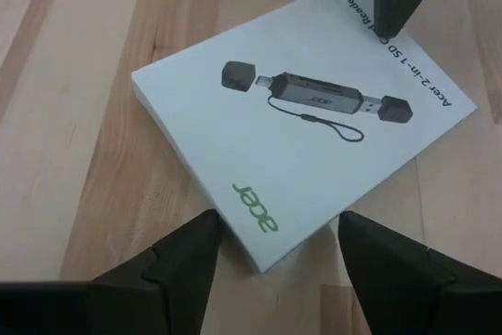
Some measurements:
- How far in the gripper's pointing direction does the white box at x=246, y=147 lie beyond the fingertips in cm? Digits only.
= 1.1
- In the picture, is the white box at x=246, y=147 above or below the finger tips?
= above
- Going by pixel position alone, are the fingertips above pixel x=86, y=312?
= yes
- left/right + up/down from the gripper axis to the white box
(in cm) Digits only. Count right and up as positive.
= (-1.2, +2.4)
